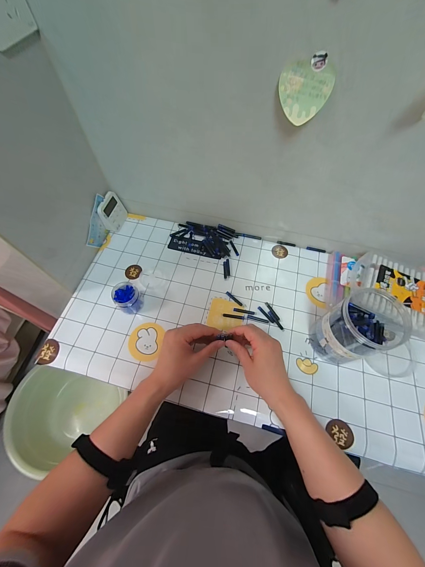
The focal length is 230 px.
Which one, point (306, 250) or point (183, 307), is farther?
point (306, 250)

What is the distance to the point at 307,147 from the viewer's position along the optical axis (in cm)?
39.7

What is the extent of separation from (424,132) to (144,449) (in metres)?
0.81

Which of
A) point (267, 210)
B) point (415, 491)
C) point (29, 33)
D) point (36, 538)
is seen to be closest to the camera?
point (36, 538)

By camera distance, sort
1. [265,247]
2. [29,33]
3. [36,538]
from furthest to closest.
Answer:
[265,247], [29,33], [36,538]

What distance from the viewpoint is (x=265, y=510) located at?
34.0 centimetres

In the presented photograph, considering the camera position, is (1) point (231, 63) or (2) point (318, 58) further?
(1) point (231, 63)

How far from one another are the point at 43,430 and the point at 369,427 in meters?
1.18

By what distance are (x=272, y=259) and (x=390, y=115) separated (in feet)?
1.07

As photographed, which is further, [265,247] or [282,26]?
[265,247]

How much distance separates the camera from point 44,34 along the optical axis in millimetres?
342

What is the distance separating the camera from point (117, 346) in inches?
18.53

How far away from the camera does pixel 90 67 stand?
0.37 meters

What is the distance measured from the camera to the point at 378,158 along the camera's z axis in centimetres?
38.0

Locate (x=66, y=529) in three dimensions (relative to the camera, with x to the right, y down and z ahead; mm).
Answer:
(-186, 313, 293)

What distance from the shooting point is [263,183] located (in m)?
0.48

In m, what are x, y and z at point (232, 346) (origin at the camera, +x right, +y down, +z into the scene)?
(0.038, 0.116, 0.425)

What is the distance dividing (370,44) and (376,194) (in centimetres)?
23.2

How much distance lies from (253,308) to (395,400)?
319 mm

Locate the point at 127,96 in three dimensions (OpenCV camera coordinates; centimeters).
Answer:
(-15.2, -33.3, 40.9)

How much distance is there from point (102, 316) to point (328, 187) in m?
0.54

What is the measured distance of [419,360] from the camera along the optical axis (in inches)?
18.88

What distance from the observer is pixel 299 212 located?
1.728 feet
